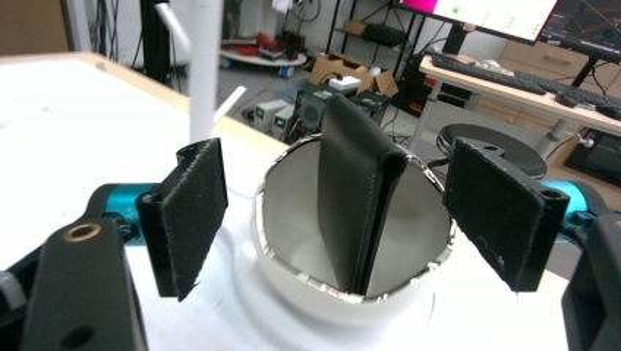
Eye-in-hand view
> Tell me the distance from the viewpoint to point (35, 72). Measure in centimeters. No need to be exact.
Looks like 47 centimeters.
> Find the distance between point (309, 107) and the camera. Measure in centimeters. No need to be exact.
About 153 centimeters from the camera.
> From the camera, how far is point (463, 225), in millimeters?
Roughly 106 millimeters from the viewpoint.
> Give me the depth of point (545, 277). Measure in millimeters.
I'd estimate 320 millimeters.
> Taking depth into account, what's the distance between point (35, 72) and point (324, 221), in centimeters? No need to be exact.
They're about 51 centimeters apart.
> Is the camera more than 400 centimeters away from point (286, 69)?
No
